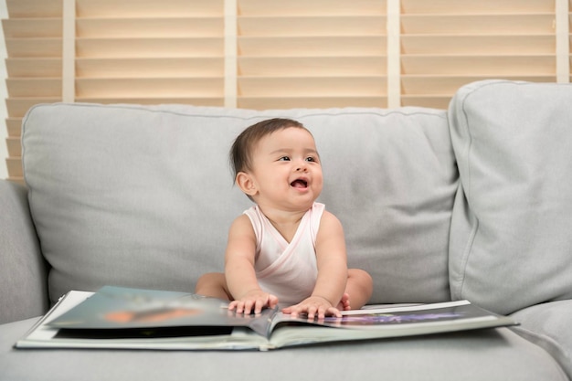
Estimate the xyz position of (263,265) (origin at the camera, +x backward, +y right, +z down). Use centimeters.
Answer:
(-135, -5, 17)

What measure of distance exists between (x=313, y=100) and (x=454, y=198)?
661 millimetres

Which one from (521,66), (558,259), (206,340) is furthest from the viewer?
(521,66)

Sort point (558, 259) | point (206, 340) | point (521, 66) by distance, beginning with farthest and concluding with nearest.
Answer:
point (521, 66), point (558, 259), point (206, 340)

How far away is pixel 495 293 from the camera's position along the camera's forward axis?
1.34 metres

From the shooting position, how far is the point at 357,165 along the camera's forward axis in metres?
1.51

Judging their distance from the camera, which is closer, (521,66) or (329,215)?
(329,215)

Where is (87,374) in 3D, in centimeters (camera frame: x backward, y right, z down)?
(-79, -27, 25)

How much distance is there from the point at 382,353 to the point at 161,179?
85 centimetres

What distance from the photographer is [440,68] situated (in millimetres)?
2004

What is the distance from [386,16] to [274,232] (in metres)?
1.02

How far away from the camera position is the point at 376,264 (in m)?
1.46

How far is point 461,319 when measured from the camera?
0.86m

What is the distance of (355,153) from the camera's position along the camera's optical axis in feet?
4.98

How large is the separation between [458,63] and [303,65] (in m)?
0.52

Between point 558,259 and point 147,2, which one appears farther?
point 147,2

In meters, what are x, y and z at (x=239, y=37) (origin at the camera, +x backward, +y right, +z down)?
(-2.02, -0.16, -0.52)

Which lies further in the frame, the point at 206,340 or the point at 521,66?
the point at 521,66

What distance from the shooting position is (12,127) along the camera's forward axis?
6.63 ft

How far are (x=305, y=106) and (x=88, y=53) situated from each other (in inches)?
30.8

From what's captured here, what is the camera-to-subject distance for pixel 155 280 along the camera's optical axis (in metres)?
1.45

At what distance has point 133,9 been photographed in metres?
2.09

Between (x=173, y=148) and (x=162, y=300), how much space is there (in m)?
0.63
